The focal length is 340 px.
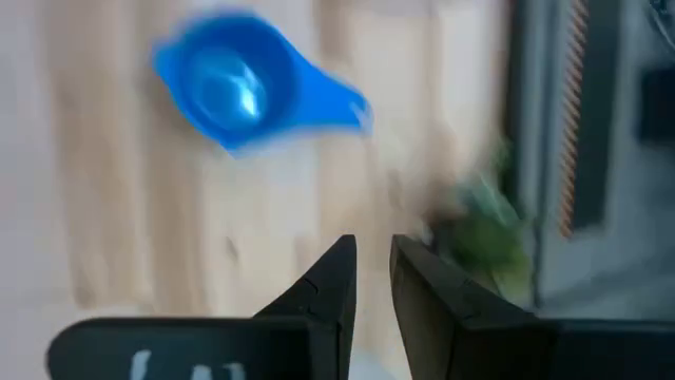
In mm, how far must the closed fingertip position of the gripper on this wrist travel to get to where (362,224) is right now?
206

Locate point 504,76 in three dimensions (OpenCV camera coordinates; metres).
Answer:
(0.178, -0.127, 0.376)

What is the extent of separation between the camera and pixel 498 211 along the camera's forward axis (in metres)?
0.289

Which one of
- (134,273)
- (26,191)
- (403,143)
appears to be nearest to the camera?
(26,191)

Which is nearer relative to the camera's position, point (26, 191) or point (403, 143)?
point (26, 191)

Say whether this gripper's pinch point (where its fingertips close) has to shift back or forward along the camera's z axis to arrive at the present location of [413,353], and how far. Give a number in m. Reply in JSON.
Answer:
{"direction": "back", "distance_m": 0.027}

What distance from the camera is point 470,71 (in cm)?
35.4

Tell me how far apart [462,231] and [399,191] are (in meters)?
0.075

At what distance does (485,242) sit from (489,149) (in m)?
0.155

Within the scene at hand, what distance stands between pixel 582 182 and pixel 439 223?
0.211m

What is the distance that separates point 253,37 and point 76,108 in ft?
0.388

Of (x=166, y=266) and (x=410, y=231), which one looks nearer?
(x=166, y=266)

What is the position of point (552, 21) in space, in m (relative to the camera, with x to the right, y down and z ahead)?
(0.224, -0.183, 0.366)

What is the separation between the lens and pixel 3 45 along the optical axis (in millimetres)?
193

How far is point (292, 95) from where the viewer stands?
0.230 metres

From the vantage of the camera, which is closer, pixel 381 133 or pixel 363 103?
pixel 363 103

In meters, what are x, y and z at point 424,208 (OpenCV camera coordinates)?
(0.082, 0.016, 0.346)

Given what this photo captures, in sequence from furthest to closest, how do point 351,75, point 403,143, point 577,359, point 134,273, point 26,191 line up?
point 403,143 > point 351,75 > point 134,273 > point 26,191 > point 577,359

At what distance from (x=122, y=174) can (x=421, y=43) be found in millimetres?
272

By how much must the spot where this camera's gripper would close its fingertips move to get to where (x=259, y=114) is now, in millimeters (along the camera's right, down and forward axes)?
(-72, -75, 143)

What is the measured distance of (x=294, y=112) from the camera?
22.6 centimetres

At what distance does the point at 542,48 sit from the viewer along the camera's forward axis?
14.58 inches

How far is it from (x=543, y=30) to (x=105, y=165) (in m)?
0.426

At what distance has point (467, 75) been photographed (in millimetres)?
353

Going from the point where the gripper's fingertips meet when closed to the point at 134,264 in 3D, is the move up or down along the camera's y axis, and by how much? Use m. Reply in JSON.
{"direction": "down", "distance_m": 0.031}

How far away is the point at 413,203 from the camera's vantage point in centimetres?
33.9

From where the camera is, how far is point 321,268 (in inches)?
3.13
